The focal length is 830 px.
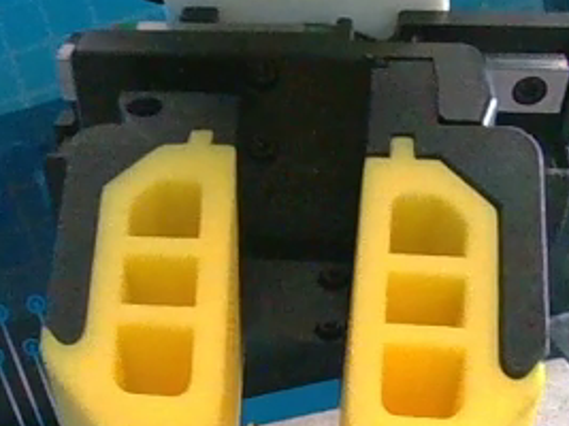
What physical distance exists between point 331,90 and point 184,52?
0.026m

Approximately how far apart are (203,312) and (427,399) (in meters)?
0.033

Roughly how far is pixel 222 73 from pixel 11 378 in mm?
657

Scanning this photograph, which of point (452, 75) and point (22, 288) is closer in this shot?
point (452, 75)

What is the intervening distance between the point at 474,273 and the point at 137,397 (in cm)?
5.0

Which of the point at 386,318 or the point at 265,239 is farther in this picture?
the point at 265,239

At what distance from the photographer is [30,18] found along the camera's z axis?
2.139ft

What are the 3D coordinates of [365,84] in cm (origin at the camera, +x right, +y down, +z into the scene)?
(1.3, -2.1, 14.3)

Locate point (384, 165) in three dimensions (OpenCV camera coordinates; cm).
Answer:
(1.5, -0.7, 12.8)

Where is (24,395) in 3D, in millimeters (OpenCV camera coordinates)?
(-240, 168, 741)

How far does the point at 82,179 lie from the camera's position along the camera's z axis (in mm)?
127

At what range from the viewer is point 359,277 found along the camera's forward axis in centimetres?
11.7

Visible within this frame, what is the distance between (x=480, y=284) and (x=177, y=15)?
0.079 meters

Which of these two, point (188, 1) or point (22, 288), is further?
point (22, 288)

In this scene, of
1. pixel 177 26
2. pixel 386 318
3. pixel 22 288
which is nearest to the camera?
pixel 386 318

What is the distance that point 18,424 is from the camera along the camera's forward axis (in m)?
0.740

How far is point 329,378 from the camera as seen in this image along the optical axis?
0.740 m

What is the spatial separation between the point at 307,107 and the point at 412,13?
2.8 cm

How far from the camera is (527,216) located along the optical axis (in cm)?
12.3

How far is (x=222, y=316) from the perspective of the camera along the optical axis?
4.53 inches

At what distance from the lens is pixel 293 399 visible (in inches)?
28.31

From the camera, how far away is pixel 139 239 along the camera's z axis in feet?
0.397

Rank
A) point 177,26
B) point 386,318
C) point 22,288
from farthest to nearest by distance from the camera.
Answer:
point 22,288, point 177,26, point 386,318
